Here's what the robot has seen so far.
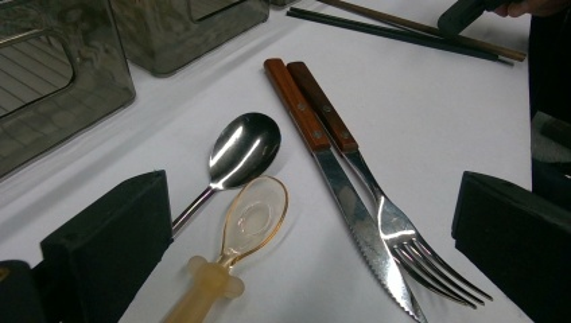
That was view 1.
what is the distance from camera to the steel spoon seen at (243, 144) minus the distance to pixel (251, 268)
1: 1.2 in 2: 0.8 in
1
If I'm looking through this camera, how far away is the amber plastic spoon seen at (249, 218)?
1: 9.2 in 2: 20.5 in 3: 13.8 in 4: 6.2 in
4
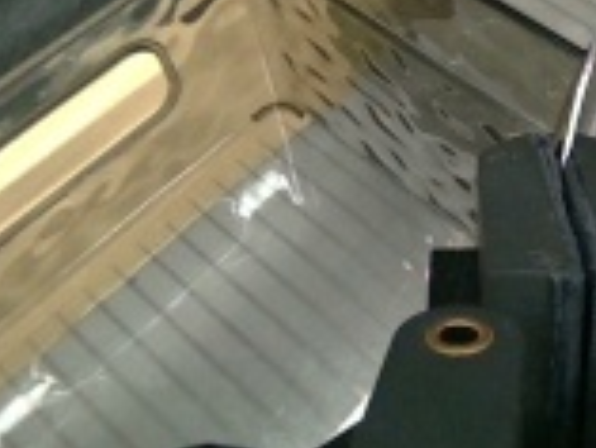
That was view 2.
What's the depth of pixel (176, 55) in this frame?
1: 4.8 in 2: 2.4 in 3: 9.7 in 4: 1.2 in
3
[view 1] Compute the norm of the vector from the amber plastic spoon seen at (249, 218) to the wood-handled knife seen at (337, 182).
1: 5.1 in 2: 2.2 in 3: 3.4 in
2
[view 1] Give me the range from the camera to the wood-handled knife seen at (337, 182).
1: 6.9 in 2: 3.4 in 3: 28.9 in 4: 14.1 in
1
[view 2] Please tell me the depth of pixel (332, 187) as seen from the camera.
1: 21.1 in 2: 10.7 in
2
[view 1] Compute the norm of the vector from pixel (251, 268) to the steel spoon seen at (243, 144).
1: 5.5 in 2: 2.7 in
2
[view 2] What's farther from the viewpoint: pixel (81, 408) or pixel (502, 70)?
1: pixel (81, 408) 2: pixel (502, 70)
1
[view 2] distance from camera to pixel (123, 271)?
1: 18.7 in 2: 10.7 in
2
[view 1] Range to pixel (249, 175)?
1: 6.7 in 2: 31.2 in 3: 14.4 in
1
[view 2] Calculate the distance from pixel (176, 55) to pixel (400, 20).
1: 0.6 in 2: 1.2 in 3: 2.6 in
3
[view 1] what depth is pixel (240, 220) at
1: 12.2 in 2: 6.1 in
2
